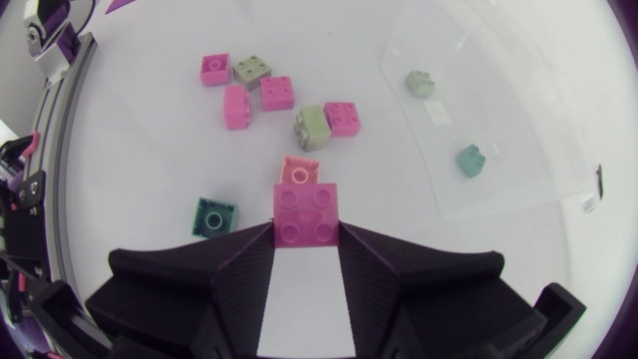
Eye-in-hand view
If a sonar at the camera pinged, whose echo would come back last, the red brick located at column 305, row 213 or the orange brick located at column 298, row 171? The orange brick
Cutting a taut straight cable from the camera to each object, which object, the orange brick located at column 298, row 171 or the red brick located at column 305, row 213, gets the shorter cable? The red brick
